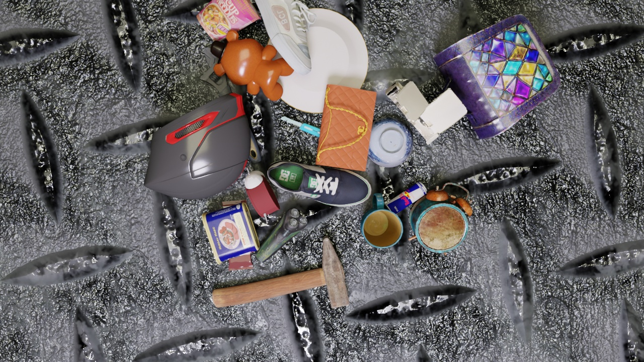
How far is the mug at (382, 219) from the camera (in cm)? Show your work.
Endpoints: (381, 193), (381, 248)
Physical size ~ 11.9 cm
Apparent size = 248 - 193 = 55 px
Focal length ~ 460 px
Depth = focal length * physical size / apparent size = 460 * 11.9 / 55 = 99.5 cm
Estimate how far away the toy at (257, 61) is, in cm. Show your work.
Endpoints: (215, 41), (287, 75)
Physical size ~ 16.9 cm
Apparent size = sqrt((287 - 215)**2 + (75 - 41)**2) = 80 px
Depth = focal length * physical size / apparent size = 460 * 16.9 / 80 = 97.2 cm
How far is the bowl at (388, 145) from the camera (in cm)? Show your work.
Endpoints: (389, 117), (389, 167)
Physical size ~ 11.0 cm
Apparent size = 167 - 117 = 50 px
Depth = focal length * physical size / apparent size = 460 * 11.0 / 50 = 101.2 cm
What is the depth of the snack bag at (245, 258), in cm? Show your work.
Endpoints: (233, 200), (241, 269)
Physical size ~ 15.8 cm
Apparent size = sqrt((241 - 233)**2 + (269 - 200)**2) = 69 px
Depth = focal length * physical size / apparent size = 460 * 15.8 / 69 = 105.3 cm
